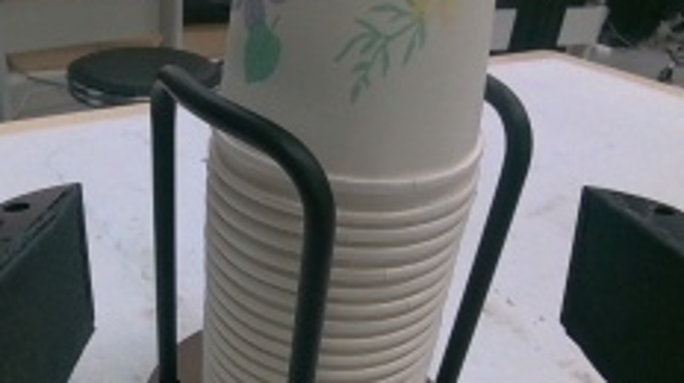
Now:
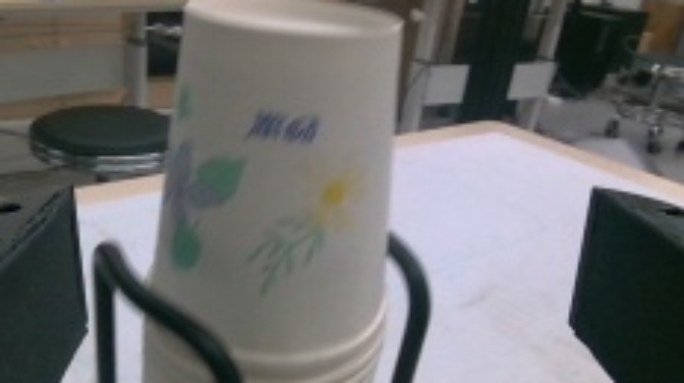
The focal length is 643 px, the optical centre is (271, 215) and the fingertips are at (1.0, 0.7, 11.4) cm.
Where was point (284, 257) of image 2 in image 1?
[380, 54]
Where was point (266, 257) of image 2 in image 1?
[359, 54]
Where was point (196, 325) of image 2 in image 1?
[279, 129]
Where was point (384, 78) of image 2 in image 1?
out of view
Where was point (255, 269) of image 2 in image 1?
[344, 69]
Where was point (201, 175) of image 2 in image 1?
out of view
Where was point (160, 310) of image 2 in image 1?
[236, 115]
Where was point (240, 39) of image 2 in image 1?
out of view
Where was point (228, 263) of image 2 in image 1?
[312, 64]
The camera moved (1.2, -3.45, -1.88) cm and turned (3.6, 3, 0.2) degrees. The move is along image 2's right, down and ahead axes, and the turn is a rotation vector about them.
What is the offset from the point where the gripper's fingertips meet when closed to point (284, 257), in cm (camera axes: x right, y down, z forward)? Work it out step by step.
Same point in image 1: (380, 54)
Lens distortion: small
Without the rotation = (380, 54) rotated by (-3.6, -3, -0.2) degrees = (344, 97)
Parallax in y = 97 - 257 = -160 px
Pixels from centre = 97 - 215 = -118 px
Depth = (focal length × move down - pixels from centre × move ahead) / parallax = (643 × (-3.45) - (-118) × (-1.88)) / (-160) = (-2218.35 - 221.84) / (-160) = -2440.19 / (-160) = 15.3 cm
Right of the camera = (x - centre x) × depth / focal length = (284 - 271) × 15.3 / 643 = 0.3 cm
Down from the camera = (y - centre y) × depth / focal length = (257 - 215) × 15.3 / 643 = 1.0 cm
From the fingertips = (right, down, depth) - fingertips = (0.3, 1.0, 15.3) - (1.0, 0.7, 11.4) = (-0.7, 0.3, 3.9) cm
If I closed now, would that point be between the fingertips? no
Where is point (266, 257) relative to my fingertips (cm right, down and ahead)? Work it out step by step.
Same point in image 1: (359, 54)
Lens distortion: small
Without the rotation = (359, 54) rotated by (-3.6, -3, -0.2) degrees = (323, 97)
Parallax in y = 97 - 257 = -160 px
Pixels from centre = 97 - 215 = -118 px
Depth = (focal length × move down - pixels from centre × move ahead) / parallax = (643 × (-3.45) - (-118) × (-1.88)) / (-160) = (-2218.35 - 221.84) / (-160) = -2440.19 / (-160) = 15.3 cm
Right of the camera = (x - centre x) × depth / focal length = (266 - 271) × 15.3 / 643 = -0.1 cm
Down from the camera = (y - centre y) × depth / focal length = (257 - 215) × 15.3 / 643 = 1.0 cm
From the fingertips = (right, down, depth) - fingertips = (-0.1, 1.0, 15.3) - (1.0, 0.7, 11.4) = (-1.1, 0.3, 3.9) cm
If I closed now, would that point be between the fingertips? no
